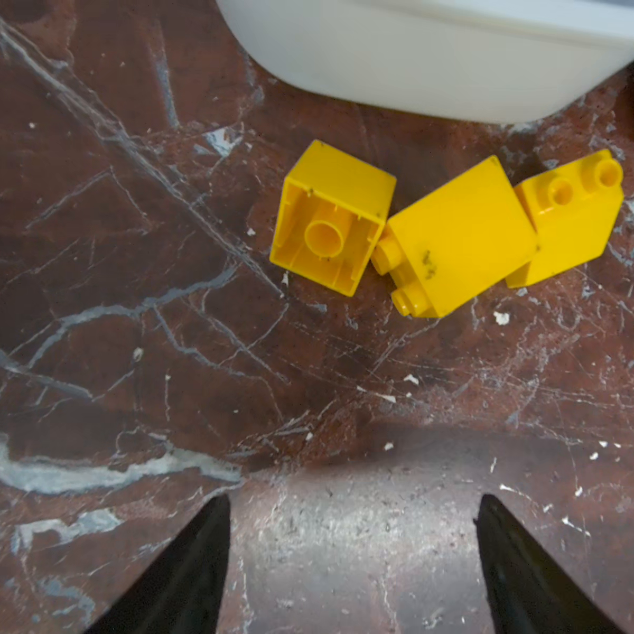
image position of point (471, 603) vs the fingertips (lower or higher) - Lower
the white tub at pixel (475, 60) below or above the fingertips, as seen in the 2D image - Above
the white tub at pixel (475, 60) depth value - 0.090 metres
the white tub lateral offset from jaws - Right by 0.032 metres
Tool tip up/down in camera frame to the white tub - Up
